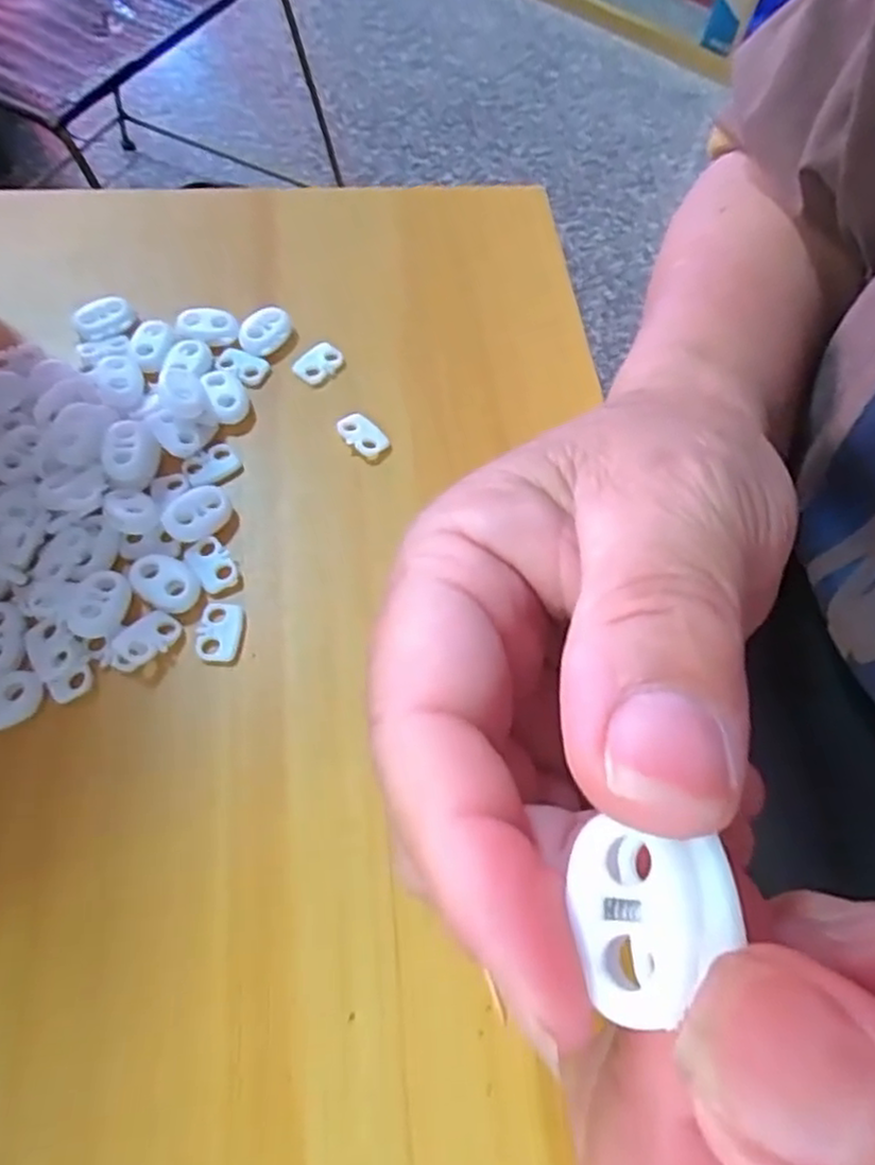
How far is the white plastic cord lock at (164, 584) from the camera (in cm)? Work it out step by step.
Edge pixels: (130, 584), (199, 584)
Physical size ≈ 2.1 cm
Size in pixels = 199 − 130 = 69 px
Focal length ≈ 740 px
Depth = focal length × physical size / size in pixels = 740 × 2.1 / 69 = 22.5 cm
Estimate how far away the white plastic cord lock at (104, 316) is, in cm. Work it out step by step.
Edge pixels: (74, 328), (134, 309)
Physical size ≈ 2.3 cm
Size in pixels = √((134 − 74)² + (328 − 309)²) = 63 px
Depth = focal length × physical size / size in pixels = 740 × 2.3 / 63 = 27.0 cm
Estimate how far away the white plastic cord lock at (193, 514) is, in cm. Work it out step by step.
Edge pixels: (167, 532), (226, 496)
Physical size ≈ 2.2 cm
Size in pixels = √((226 − 167)² + (532 − 496)²) = 69 px
Depth = focal length × physical size / size in pixels = 740 × 2.2 / 69 = 23.6 cm
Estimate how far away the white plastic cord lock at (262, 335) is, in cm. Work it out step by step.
Edge pixels: (238, 331), (293, 331)
Physical size ≈ 2.0 cm
Size in pixels = 293 − 238 = 55 px
Depth = focal length × physical size / size in pixels = 740 × 2.0 / 55 = 26.9 cm
